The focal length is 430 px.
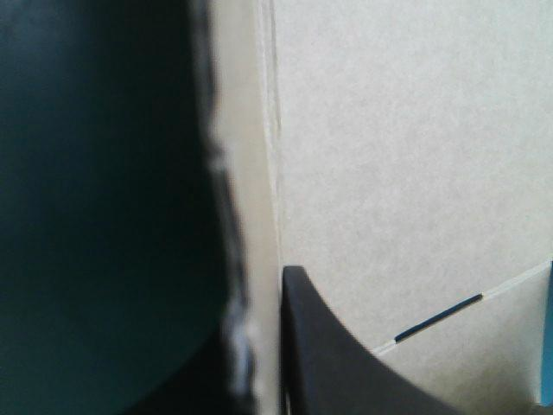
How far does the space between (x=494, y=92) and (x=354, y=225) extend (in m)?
0.094

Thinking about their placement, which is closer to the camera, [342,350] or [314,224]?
[342,350]

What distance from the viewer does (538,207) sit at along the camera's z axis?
0.235 meters

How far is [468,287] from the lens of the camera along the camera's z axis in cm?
22.4

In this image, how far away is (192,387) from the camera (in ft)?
0.214

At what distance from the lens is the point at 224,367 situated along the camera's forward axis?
73mm

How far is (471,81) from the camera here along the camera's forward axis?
19.5 cm

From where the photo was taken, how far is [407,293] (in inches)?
8.10

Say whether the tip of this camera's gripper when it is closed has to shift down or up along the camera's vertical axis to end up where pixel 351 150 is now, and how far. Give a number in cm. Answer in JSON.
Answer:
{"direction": "up", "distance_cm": 4.6}

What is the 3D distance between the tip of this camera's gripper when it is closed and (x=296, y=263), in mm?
56

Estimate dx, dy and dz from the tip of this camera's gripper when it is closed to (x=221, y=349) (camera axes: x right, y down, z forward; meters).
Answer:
(-0.011, -0.001, -0.041)

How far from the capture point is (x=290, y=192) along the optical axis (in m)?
0.167

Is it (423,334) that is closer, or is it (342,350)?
(342,350)

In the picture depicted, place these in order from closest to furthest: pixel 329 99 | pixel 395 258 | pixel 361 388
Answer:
pixel 361 388
pixel 329 99
pixel 395 258

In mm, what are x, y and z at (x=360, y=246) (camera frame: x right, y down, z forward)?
(38, 27, 187)

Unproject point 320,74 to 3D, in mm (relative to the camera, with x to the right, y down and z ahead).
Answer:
(18, -42, 161)

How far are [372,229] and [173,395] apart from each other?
139 mm

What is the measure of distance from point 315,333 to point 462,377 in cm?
19.8

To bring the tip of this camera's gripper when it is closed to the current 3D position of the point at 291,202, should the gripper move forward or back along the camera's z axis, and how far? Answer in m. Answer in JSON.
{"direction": "forward", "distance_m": 0.048}

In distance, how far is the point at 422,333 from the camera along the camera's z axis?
216 millimetres

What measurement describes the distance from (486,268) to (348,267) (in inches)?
3.49

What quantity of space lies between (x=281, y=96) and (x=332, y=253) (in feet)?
0.230

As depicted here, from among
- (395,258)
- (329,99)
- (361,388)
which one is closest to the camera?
(361,388)

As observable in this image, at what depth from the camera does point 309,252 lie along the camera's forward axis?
0.177 m

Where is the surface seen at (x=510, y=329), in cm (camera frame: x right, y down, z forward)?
(13.5, 8.2, 24.7)

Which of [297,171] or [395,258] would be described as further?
[395,258]
